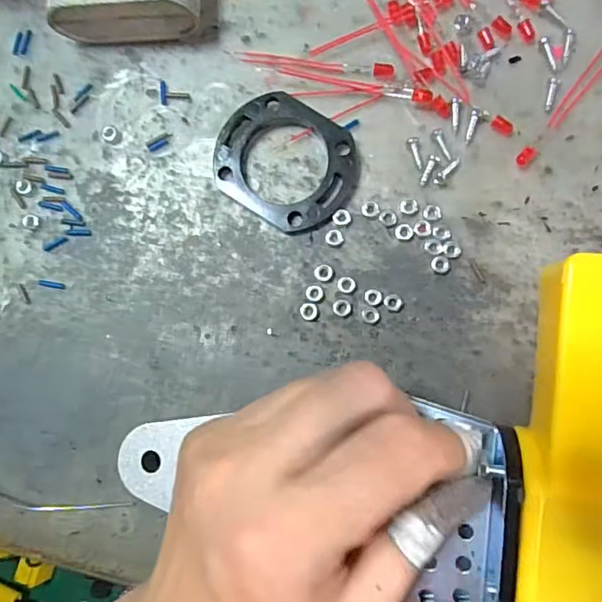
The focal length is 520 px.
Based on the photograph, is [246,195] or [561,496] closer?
[561,496]

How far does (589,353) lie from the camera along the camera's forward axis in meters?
0.150

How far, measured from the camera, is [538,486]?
0.492 ft

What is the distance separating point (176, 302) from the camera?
218 mm

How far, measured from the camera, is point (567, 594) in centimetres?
14.5

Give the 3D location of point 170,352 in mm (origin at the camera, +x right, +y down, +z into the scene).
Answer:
(-54, 21, 216)

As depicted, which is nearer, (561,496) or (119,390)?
(561,496)

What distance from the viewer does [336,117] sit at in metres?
0.221

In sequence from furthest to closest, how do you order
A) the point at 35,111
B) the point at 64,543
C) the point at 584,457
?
the point at 35,111
the point at 64,543
the point at 584,457

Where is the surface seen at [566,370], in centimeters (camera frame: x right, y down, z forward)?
(7.7, 2.0, 15.2)

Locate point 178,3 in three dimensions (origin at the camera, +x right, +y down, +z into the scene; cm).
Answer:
(-4.8, -11.7, 20.6)

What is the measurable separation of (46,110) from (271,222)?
0.114m

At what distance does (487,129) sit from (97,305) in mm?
178

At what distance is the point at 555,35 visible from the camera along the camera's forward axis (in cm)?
21.5

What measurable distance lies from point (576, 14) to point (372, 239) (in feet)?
0.417

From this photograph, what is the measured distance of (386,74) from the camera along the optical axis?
219 mm

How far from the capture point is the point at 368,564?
0.147m

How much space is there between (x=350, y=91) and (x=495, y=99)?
0.198ft

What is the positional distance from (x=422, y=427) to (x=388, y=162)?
12.3 cm

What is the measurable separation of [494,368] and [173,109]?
0.564 feet

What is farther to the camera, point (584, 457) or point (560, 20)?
point (560, 20)

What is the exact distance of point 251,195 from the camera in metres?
0.220

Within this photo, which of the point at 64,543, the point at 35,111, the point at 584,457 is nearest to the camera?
the point at 584,457
